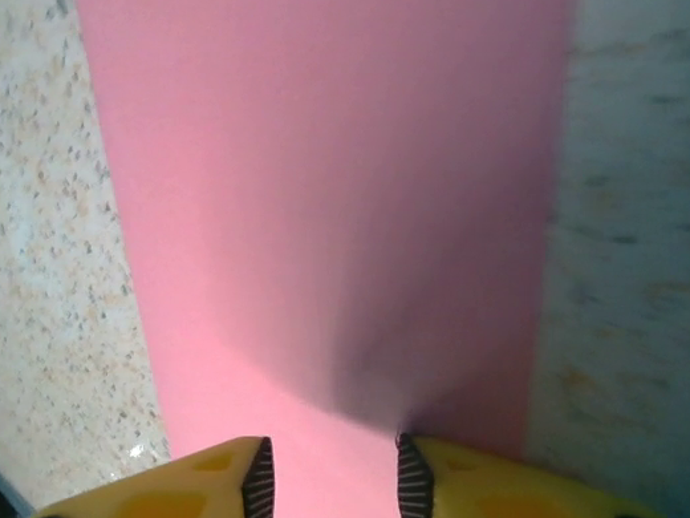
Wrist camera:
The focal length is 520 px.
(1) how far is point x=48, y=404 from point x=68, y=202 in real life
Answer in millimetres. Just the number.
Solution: 114
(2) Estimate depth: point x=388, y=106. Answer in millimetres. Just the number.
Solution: 74
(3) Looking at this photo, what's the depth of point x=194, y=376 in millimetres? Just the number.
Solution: 130
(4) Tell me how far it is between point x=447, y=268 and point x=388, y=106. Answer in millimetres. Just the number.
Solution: 25
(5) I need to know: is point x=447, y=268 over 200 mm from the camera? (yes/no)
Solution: No.
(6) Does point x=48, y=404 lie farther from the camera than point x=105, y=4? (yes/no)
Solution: Yes.
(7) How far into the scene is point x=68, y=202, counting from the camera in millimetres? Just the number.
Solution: 140
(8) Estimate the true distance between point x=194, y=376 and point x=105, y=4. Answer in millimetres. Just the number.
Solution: 86
